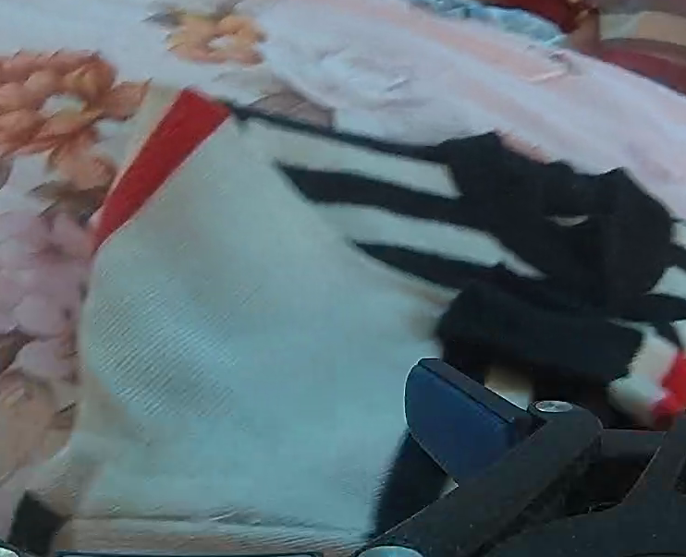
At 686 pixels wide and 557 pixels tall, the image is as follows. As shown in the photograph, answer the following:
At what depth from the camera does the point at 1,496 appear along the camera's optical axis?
17.2 centimetres

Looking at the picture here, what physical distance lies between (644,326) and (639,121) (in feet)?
0.749

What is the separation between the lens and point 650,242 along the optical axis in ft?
1.191

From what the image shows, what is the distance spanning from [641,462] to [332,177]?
227 mm

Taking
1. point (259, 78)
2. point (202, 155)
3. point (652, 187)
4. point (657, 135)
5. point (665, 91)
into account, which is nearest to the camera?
point (202, 155)

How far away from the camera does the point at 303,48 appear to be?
1.254 ft

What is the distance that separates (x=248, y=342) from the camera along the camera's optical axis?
0.219 metres

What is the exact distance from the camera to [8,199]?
242 mm

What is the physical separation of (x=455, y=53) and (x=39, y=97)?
0.899ft

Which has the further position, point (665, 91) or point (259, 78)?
point (665, 91)

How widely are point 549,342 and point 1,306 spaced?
19.7 centimetres

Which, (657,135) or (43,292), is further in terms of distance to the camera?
(657,135)

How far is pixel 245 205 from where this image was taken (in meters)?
0.244

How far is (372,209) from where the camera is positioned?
0.987ft

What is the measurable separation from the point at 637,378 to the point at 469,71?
0.814 feet

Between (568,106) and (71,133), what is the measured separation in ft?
1.076

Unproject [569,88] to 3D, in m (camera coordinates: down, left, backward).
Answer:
(-0.131, -0.169, -0.471)

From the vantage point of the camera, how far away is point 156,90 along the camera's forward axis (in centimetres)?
29.1

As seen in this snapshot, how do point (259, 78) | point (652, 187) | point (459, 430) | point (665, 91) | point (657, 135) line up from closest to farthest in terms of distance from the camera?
point (459, 430) → point (259, 78) → point (652, 187) → point (657, 135) → point (665, 91)

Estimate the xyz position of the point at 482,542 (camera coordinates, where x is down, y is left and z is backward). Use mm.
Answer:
(29, -17, -73)

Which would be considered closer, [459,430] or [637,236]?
[459,430]

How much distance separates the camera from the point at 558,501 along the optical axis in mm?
87

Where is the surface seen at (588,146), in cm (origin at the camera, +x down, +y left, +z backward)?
(-8.0, -16.1, -42.2)
